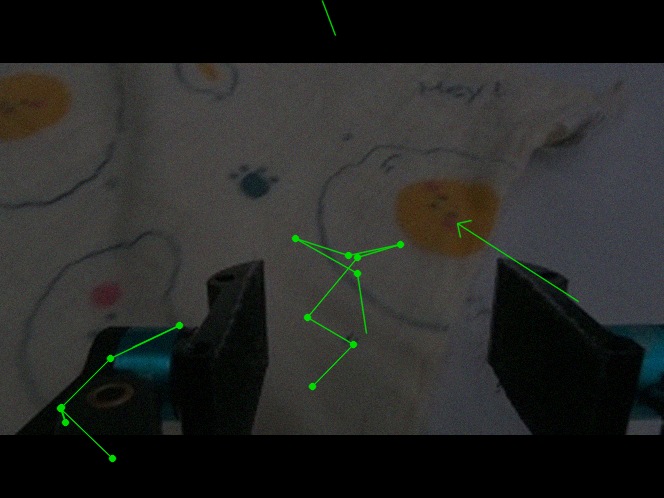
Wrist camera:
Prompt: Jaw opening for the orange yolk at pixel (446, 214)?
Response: Roughly 1.3 in

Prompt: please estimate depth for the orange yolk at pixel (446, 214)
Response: Roughly 6.8 in

